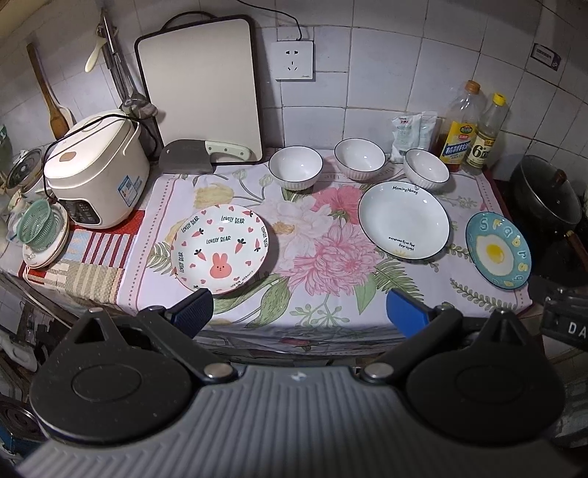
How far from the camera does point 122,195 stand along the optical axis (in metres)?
0.536

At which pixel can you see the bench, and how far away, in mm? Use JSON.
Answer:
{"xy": [323, 313], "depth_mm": 459}

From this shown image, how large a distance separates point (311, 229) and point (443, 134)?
1.444 feet

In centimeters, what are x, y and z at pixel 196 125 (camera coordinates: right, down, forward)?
(-23.9, -24.2, 59.5)

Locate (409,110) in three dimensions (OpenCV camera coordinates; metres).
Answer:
(0.274, -0.284, 0.584)

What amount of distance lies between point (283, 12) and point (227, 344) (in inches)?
28.04

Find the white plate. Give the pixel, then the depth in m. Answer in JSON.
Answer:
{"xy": [403, 221], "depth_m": 0.563}

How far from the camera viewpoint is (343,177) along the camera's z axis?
640 millimetres

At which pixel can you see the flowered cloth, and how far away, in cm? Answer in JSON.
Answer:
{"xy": [312, 235], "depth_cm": 55.0}

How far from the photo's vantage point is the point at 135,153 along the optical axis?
559 millimetres

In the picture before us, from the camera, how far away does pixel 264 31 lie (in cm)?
44.9

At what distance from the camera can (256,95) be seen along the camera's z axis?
21.30 inches

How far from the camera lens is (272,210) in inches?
23.16

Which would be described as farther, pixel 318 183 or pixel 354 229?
pixel 318 183

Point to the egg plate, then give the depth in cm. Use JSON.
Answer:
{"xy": [498, 251], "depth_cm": 50.1}

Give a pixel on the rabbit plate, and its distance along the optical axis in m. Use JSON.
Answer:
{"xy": [219, 249], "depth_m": 0.534}

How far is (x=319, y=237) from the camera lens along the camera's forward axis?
546 mm

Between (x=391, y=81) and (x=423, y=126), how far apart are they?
14.0 cm

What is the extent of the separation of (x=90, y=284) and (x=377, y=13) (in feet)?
2.764

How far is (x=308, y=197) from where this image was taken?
607 mm

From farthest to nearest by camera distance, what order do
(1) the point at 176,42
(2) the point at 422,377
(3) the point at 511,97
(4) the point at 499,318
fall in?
(3) the point at 511,97 → (1) the point at 176,42 → (4) the point at 499,318 → (2) the point at 422,377

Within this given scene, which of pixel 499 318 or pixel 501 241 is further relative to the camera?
pixel 501 241

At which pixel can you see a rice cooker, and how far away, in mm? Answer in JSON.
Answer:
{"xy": [97, 167], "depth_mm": 448}
